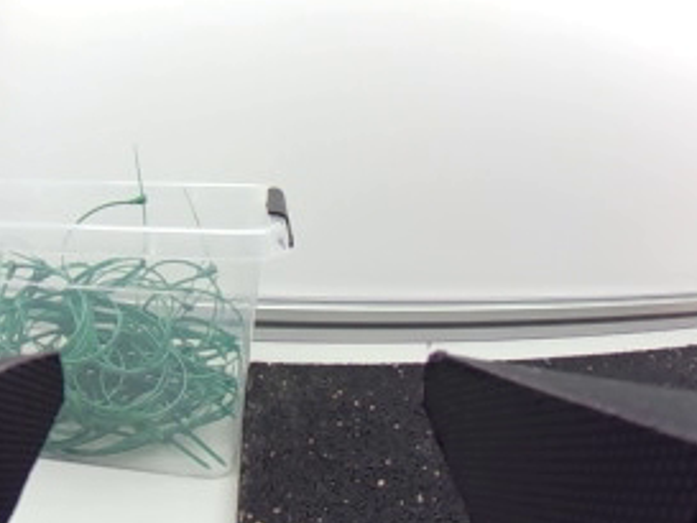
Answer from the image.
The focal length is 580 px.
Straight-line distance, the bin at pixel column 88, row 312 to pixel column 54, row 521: 13.4 cm.
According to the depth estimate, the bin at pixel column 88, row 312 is 31.2 cm from the camera.
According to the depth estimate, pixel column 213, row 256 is 30.0 cm from the camera.
